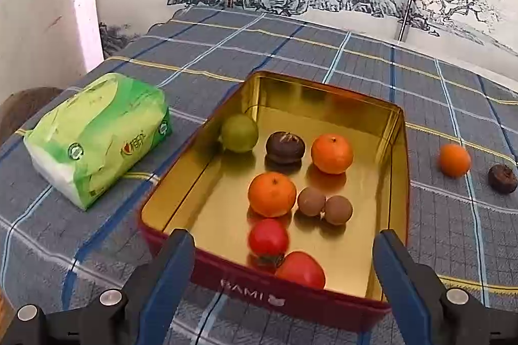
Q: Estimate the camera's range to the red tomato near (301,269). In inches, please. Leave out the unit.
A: 7.6
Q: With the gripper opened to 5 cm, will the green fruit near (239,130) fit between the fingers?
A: Yes
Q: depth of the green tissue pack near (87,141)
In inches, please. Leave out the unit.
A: 9.1
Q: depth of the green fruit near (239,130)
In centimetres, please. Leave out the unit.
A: 29.4
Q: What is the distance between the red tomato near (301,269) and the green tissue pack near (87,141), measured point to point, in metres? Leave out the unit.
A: 0.203
